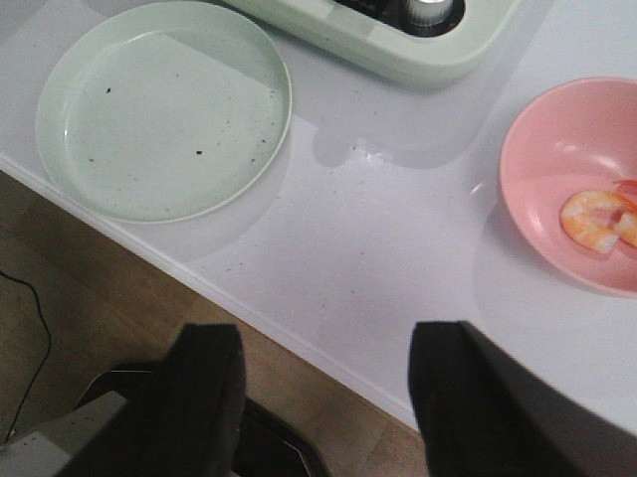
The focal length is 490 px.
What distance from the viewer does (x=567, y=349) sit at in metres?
0.302

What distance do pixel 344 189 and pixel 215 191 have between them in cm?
9.0

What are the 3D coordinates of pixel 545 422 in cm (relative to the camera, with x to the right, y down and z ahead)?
(3.3, 2.8, 7.2)

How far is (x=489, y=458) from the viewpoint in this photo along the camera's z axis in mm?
73

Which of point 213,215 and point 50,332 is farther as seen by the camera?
point 50,332

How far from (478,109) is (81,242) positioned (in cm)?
108.5

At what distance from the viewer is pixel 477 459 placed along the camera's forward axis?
73mm

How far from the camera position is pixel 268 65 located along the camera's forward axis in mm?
369

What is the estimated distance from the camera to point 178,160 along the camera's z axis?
35.2 cm

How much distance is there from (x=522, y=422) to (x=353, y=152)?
11.47 inches

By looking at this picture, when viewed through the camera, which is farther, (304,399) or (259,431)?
(304,399)

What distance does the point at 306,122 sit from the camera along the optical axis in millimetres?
362

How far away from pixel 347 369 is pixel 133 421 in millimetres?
238

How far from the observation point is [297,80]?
0.375 meters

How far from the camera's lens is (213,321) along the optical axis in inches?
44.02

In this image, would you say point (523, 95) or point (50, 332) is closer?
point (523, 95)

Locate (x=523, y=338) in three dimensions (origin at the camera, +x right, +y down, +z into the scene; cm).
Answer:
(12.8, 6.9, 30.5)

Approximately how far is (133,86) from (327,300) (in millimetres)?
221

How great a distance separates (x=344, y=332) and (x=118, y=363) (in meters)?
0.930

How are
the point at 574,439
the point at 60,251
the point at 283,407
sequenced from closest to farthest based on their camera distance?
the point at 574,439 → the point at 283,407 → the point at 60,251

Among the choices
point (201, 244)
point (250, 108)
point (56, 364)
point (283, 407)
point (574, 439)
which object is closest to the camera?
point (574, 439)

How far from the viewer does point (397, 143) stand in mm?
355

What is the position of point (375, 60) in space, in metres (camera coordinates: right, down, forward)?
(0.040, -0.110, 0.325)
